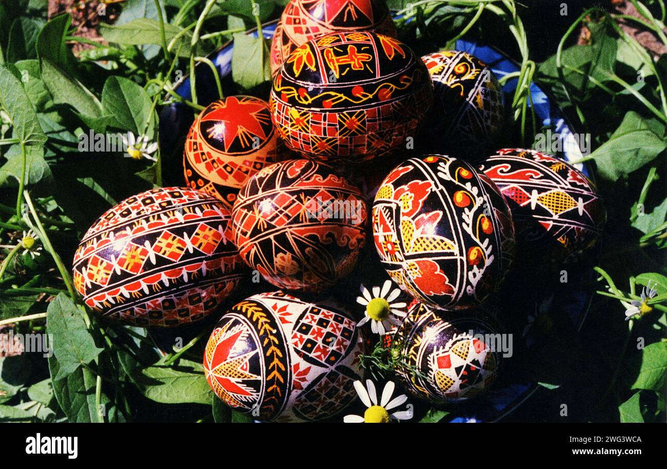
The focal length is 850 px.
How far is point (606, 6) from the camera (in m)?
0.382
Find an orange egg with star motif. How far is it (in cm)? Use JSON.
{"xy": [229, 146], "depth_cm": 30.2}
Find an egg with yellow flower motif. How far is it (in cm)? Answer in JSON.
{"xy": [443, 231], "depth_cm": 27.3}
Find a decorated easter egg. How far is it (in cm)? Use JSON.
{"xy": [159, 259], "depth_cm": 28.9}
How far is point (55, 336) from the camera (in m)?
0.305
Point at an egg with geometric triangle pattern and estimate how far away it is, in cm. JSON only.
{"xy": [285, 357], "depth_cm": 28.7}
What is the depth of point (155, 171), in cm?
32.0
